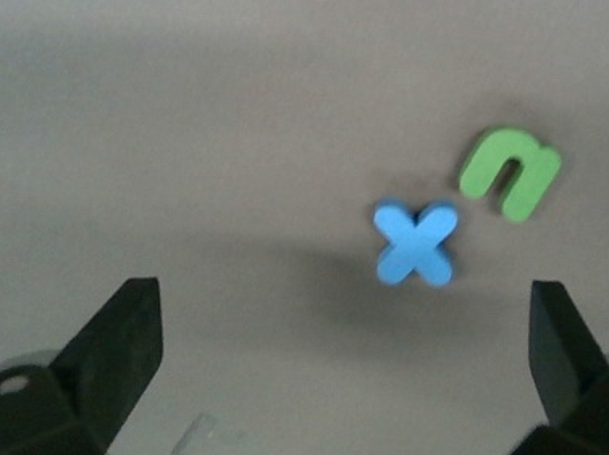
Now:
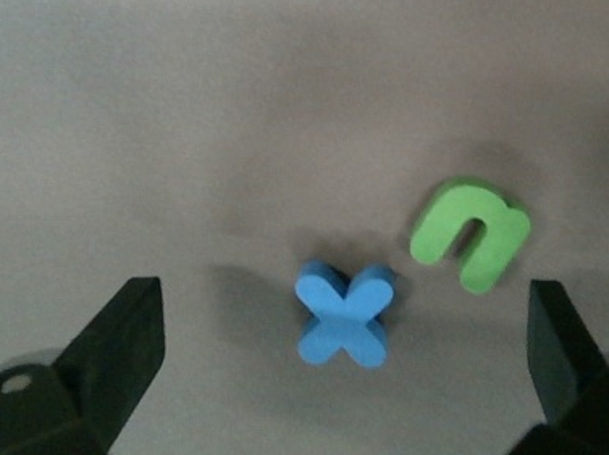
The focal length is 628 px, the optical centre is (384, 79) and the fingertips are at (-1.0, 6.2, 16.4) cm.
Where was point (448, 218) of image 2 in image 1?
[490, 158]
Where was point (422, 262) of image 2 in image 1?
[470, 195]
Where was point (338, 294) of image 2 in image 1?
[410, 222]
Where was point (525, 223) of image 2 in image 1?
[556, 160]
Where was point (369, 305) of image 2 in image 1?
[436, 231]
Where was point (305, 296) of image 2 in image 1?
[383, 225]
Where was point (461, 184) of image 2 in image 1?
[500, 130]
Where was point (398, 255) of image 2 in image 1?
[452, 191]
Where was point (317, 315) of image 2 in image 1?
[392, 241]
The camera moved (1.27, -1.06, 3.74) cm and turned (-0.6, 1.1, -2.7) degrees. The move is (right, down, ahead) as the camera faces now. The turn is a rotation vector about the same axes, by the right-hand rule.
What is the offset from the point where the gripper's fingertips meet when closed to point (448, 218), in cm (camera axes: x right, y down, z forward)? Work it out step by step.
Same point in image 1: (490, 158)
Lens distortion: small
With the camera's turn undone = (490, 158) rotated by (0.6, -1.1, 2.7) degrees = (474, 156)
Shift in y = 156 − 218 = -62 px
Pixels from centre = 156 − 79 = 77 px
Depth = (focal length × move down − pixels from centre × move ahead) / shift = (628 × (-1.06) − 77 × 3.74) / (-62) = (-665.68 − 287.98) / (-62) = -953.66 / (-62) = 15.4 cm
Right of the camera = (x − centre x) × depth / focal length = (448 − 384) × 15.4 / 628 = 1.6 cm
Down from the camera = (y − centre y) × depth / focal length = (218 − 79) × 15.4 / 628 = 3.4 cm
Offset = (right, down, depth) − fingertips = (1.6, 3.4, 15.4) − (-1.0, 6.2, 16.4) = (2.6, -2.8, -1.0) cm
Between the fingers? no
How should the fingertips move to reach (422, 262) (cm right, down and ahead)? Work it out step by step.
Same point in image 1: (470, 195)
Lens distortion: small
With the camera's turn undone = (470, 195) rotated by (0.6, -1.1, 2.7) degrees = (452, 192)
Shift in y = 192 − 262 = -70 px
Pixels from centre = 192 − 79 = 113 px
Depth = (focal length × move down − pixels from centre × move ahead) / shift = (628 × (-1.06) − 113 × 3.74) / (-70) = (-665.68 − 422.62) / (-70) = -1088.3 / (-70) = 15.5 cm
Right of the camera = (x − centre x) × depth / focal length = (422 − 384) × 15.5 / 628 = 0.9 cm
Down from the camera = (y − centre y) × depth / focal length = (262 − 79) × 15.5 / 628 = 4.5 cm
Offset = (right, down, depth) − fingertips = (0.9, 4.5, 15.5) − (-1.0, 6.2, 16.4) = (1.9, -1.7, -0.9) cm
Between the fingers? maybe
